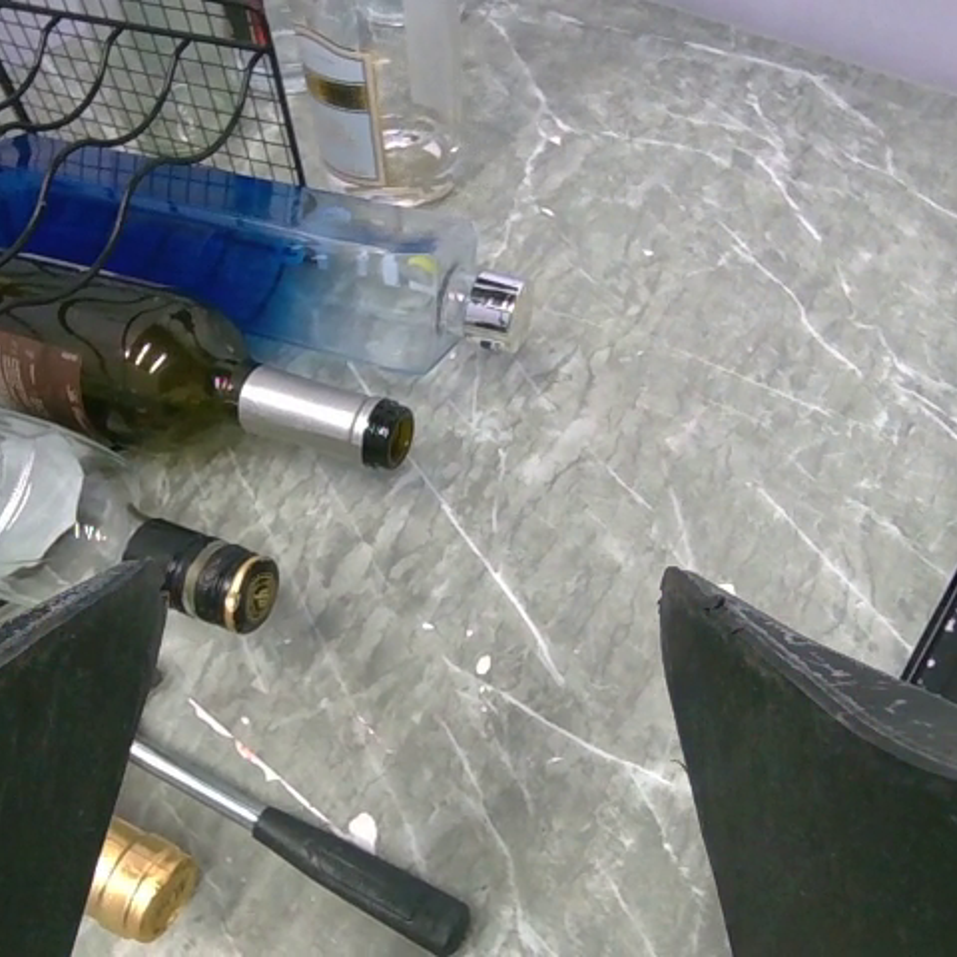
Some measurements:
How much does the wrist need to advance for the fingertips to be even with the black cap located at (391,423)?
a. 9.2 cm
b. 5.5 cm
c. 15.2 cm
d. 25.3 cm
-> c
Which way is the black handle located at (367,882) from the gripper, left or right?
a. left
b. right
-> a
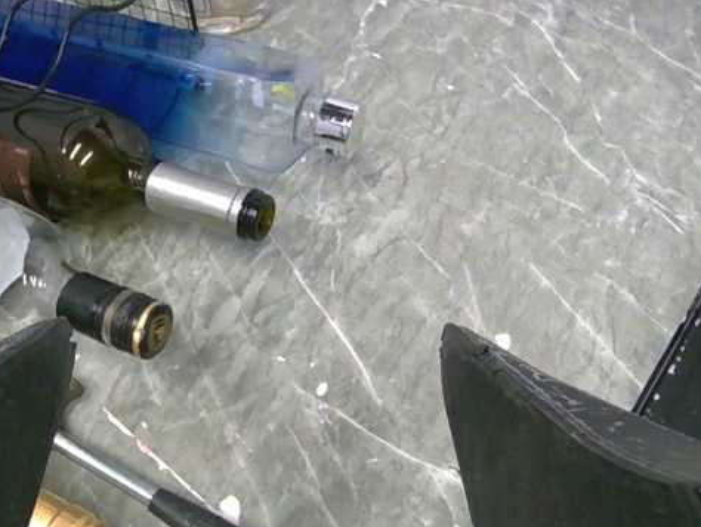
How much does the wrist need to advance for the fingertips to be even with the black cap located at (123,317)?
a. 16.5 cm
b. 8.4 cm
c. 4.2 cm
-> b
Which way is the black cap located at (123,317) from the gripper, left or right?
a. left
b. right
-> a
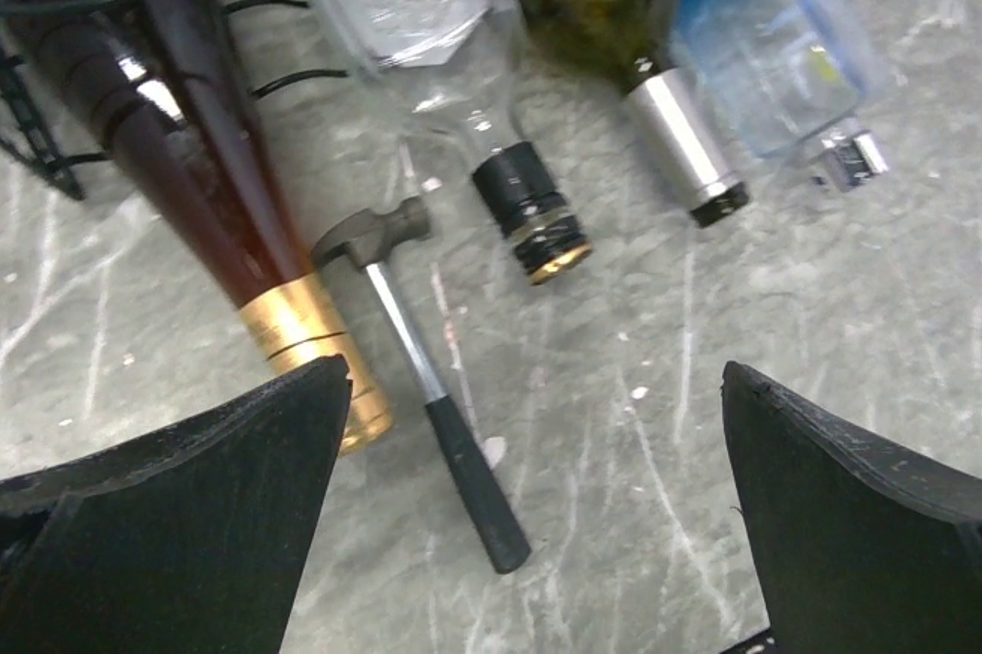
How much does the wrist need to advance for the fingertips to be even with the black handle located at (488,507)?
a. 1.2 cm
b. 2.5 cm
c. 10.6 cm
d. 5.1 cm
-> b
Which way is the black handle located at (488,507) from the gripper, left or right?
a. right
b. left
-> b
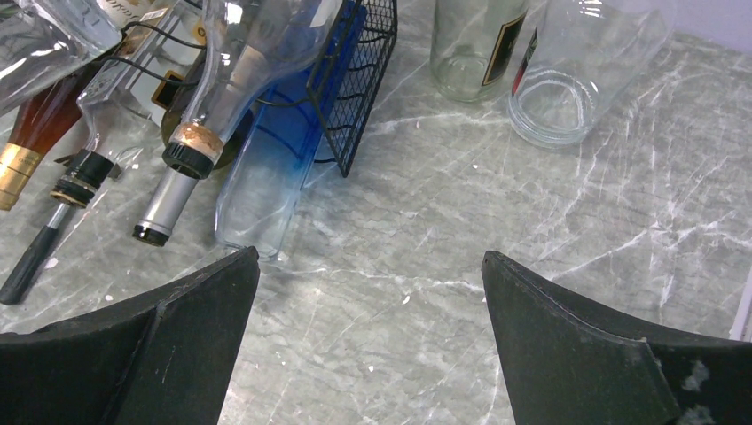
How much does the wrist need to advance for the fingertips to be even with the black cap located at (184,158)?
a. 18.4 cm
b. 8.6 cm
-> b
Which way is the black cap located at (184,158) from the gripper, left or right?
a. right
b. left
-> b
